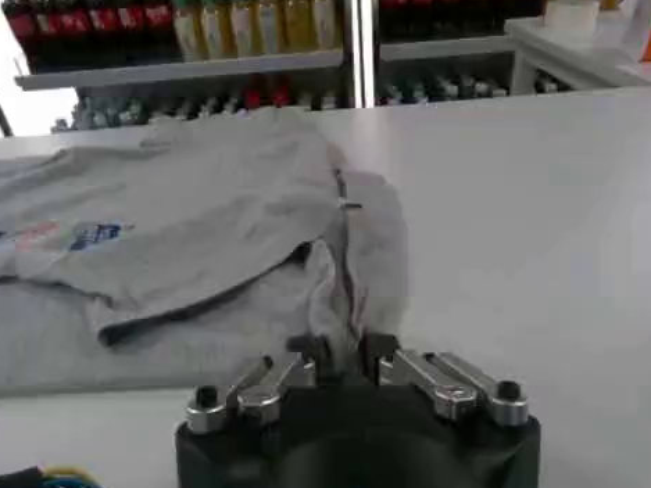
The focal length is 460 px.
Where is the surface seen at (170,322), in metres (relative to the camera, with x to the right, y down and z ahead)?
(-0.087, 0.044, 0.256)

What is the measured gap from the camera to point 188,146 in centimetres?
49.0

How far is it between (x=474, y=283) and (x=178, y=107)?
1.348 metres

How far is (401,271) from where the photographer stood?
0.932 feet

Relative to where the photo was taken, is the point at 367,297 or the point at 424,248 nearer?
the point at 367,297

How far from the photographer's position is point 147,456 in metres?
0.192

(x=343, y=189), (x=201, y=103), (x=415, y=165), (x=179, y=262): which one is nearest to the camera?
(x=179, y=262)

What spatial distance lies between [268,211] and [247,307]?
0.094m

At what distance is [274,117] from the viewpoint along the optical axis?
532 millimetres

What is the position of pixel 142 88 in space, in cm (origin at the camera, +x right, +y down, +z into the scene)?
(-57.7, -49.0, 145.4)

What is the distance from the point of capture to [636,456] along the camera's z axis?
174 millimetres

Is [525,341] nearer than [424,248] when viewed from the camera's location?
Yes

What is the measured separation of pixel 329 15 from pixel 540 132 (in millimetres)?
892

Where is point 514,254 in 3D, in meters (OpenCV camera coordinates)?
(0.119, 0.007, 0.289)

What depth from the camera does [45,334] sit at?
258 mm

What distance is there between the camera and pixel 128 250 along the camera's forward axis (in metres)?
0.308

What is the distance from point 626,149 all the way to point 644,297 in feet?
0.719

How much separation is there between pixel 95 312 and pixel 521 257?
10.06 inches

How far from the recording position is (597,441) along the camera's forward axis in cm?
18.1

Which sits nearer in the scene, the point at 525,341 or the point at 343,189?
the point at 525,341

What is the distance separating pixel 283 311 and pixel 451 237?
129 millimetres

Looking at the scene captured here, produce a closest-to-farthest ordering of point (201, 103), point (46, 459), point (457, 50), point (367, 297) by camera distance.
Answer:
point (46, 459) < point (367, 297) < point (457, 50) < point (201, 103)

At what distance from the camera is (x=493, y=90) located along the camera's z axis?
4.165 ft
